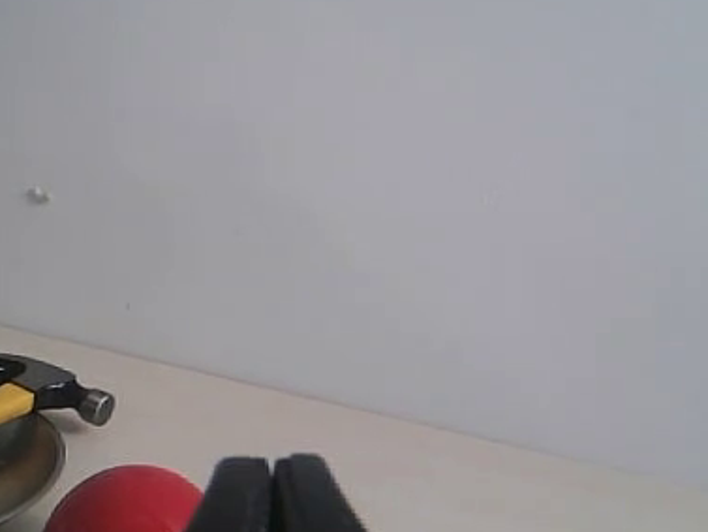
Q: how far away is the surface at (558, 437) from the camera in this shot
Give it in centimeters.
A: Around 70.9 cm.
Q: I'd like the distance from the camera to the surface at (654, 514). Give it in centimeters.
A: Estimated at 64.5 cm.
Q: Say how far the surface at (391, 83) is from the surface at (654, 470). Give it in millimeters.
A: About 337 mm apart.
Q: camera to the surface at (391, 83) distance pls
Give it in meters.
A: 0.666 m.
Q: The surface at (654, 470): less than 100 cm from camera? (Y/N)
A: Y
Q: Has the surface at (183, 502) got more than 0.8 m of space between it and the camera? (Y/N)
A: N
